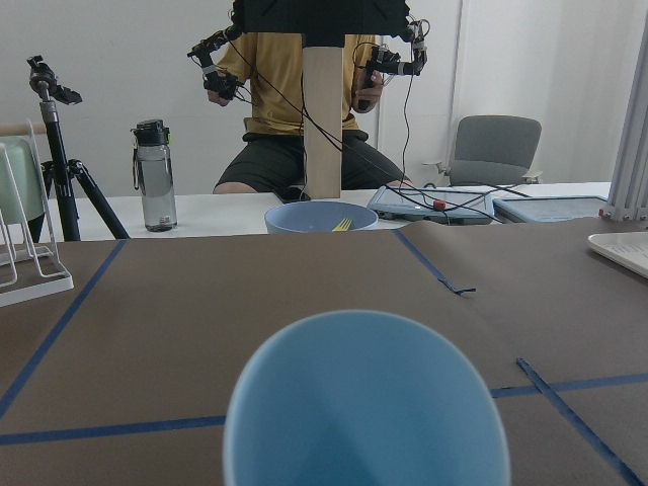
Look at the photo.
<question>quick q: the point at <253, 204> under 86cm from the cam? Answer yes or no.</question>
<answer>no</answer>
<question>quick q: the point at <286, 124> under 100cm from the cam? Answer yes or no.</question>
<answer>no</answer>
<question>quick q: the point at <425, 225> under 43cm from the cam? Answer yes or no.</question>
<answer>no</answer>
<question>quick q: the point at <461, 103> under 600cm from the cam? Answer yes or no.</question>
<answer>yes</answer>
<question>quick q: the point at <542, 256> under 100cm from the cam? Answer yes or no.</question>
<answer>yes</answer>
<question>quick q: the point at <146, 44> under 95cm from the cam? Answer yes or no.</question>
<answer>no</answer>
